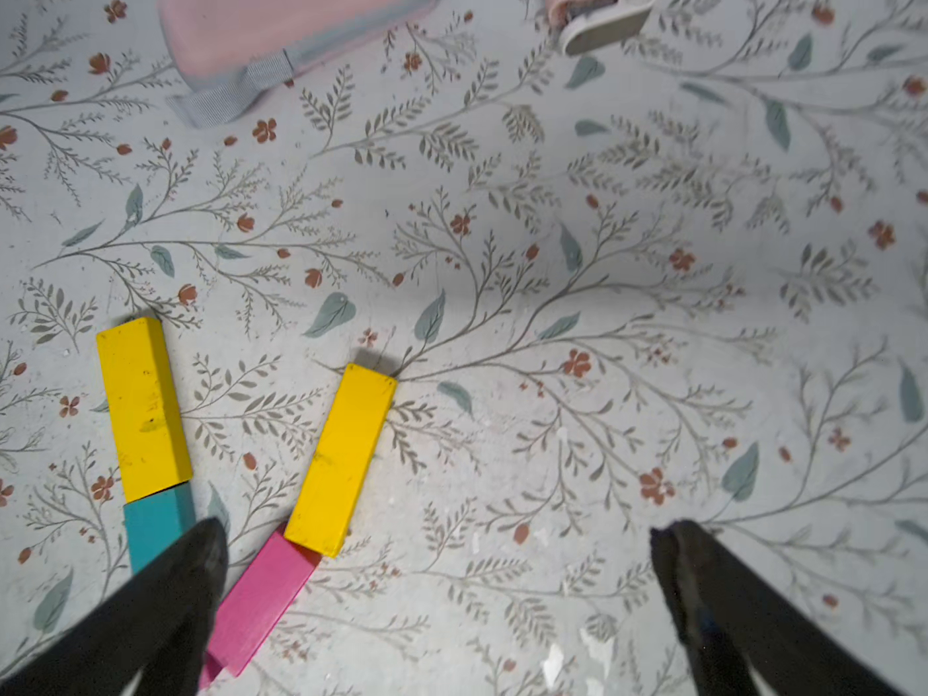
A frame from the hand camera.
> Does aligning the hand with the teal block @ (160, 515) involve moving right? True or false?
False
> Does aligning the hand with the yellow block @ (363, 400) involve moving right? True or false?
False
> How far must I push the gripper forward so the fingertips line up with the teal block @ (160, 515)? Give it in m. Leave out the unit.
0.10
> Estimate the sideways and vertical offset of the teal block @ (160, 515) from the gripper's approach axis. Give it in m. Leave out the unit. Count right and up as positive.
[-0.16, -0.12]
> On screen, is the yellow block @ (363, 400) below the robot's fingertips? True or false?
False
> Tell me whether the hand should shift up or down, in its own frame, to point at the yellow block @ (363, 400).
down
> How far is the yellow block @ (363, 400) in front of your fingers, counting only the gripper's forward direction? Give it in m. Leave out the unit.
0.13
